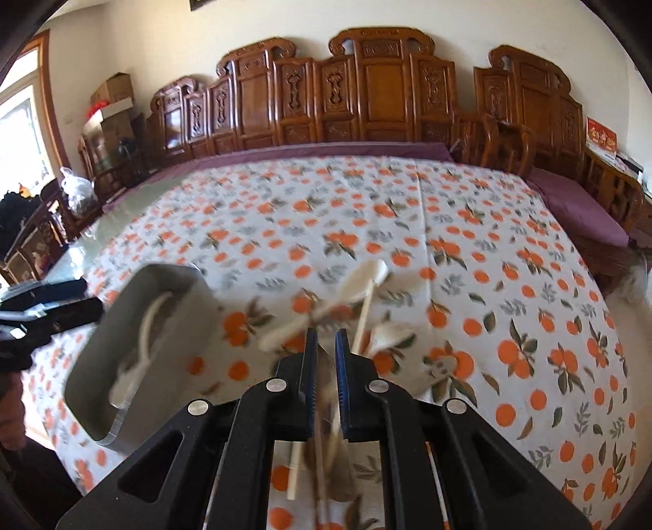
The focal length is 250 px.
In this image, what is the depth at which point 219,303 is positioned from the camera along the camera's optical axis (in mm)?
273

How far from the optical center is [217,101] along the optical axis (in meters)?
1.16

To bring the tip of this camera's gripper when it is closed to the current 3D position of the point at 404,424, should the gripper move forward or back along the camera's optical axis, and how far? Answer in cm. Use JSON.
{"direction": "back", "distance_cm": 7.1}

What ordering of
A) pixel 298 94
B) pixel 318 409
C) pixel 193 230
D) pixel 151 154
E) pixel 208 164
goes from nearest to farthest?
1. pixel 318 409
2. pixel 193 230
3. pixel 298 94
4. pixel 208 164
5. pixel 151 154

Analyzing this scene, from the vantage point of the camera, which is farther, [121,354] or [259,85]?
[259,85]

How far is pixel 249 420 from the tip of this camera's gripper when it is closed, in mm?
73

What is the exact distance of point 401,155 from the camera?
2.941 feet

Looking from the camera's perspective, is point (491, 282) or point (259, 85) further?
point (259, 85)

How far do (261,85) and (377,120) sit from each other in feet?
2.22

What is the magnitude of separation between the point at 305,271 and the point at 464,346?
192 millimetres

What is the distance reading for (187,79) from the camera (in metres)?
1.09

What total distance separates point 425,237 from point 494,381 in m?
0.21

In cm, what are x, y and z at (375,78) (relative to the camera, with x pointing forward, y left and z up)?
(91.2, -24.2, 94.0)

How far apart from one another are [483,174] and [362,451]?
607mm

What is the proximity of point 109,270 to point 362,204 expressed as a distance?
50.6 centimetres

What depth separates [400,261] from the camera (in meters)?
0.29

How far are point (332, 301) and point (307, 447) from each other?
5.79 inches

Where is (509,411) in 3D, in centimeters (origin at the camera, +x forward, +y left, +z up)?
(14.3, -15.4, -11.4)

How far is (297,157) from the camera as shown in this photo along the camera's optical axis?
998 mm

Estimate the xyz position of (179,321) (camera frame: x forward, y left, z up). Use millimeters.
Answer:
(195, 130, -42)

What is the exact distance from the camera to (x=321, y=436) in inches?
6.06

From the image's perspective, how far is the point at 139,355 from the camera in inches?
8.47

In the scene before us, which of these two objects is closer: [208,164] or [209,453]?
[209,453]

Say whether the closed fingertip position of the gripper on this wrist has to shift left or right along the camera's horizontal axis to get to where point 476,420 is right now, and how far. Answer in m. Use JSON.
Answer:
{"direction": "right", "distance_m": 0.044}

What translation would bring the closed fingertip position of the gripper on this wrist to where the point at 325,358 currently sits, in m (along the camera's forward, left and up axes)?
(0.079, 0.000, -0.035)

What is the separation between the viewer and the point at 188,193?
571mm

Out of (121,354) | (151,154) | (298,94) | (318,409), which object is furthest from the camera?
(151,154)
